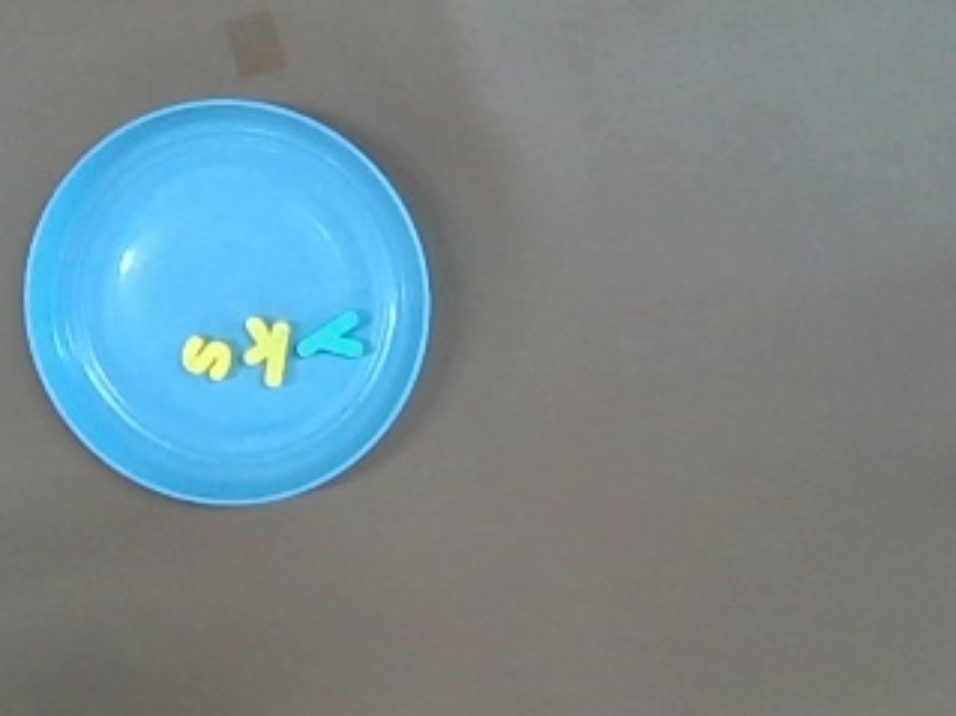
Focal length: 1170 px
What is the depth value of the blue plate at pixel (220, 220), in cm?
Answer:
58.2 centimetres
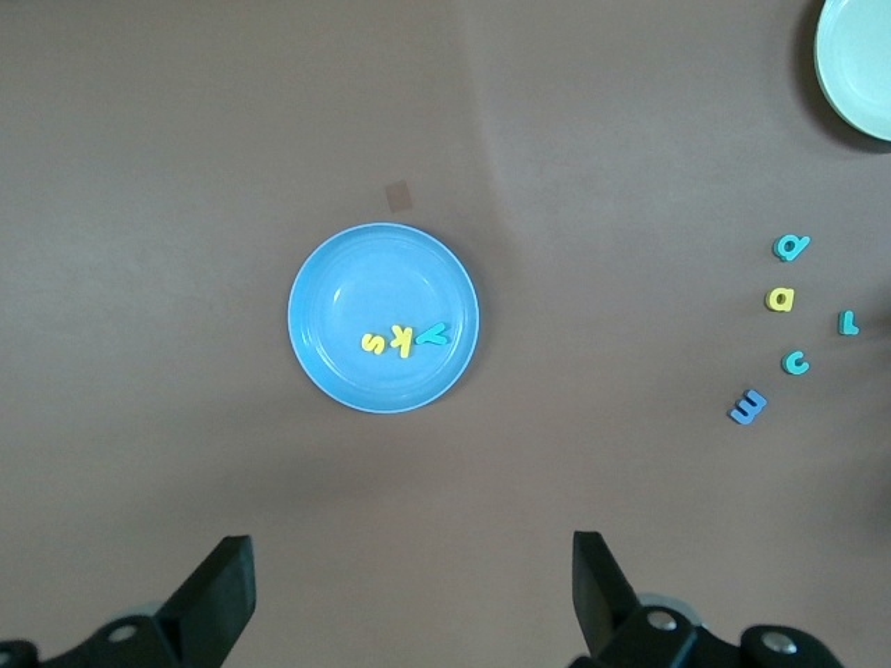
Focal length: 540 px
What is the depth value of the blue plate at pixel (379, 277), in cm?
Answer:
57.5 centimetres
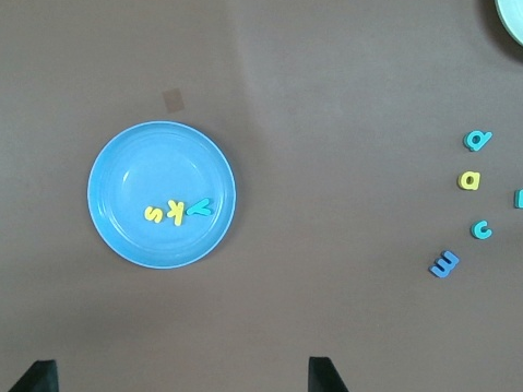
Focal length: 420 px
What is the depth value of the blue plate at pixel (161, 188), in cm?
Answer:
58.6 centimetres
